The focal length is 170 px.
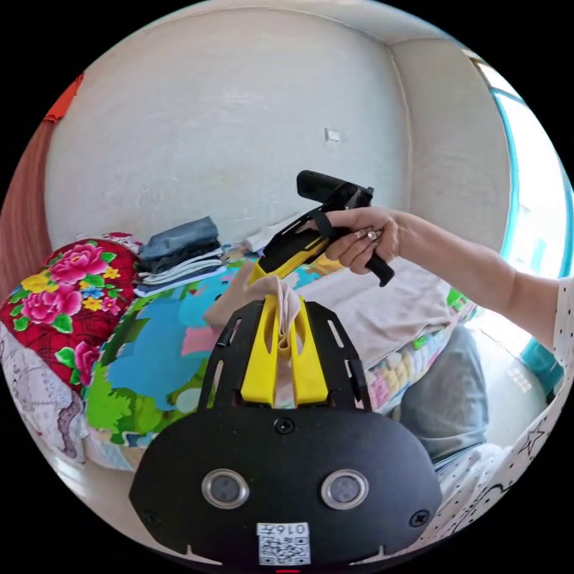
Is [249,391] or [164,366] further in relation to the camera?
[164,366]

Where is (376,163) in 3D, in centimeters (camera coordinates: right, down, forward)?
(78.0, -113.8, 110.7)

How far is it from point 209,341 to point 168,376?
131 millimetres

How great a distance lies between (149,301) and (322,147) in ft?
4.563

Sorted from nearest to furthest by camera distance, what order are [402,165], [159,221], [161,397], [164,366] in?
[161,397], [164,366], [159,221], [402,165]

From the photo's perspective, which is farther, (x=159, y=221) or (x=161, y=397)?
(x=159, y=221)

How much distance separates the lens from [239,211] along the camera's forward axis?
3.264 feet

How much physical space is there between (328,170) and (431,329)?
1231 millimetres

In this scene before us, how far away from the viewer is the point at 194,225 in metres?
0.719

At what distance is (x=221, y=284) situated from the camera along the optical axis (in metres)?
0.620

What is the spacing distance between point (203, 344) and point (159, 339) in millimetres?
151

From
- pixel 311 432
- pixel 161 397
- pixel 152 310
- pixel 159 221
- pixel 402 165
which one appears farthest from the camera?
pixel 402 165

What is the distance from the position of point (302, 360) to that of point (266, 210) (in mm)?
1151

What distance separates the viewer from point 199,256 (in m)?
0.635

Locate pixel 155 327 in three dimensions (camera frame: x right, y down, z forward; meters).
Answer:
(-0.402, 0.108, 0.409)

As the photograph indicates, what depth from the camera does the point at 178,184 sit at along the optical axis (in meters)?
0.758

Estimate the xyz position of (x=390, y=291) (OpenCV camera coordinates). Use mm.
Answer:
(261, -2, 384)

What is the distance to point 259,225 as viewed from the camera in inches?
42.92

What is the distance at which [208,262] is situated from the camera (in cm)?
64.1

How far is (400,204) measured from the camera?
1.434 m

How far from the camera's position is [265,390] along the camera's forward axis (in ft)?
0.203

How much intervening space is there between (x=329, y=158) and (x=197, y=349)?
4.548 feet
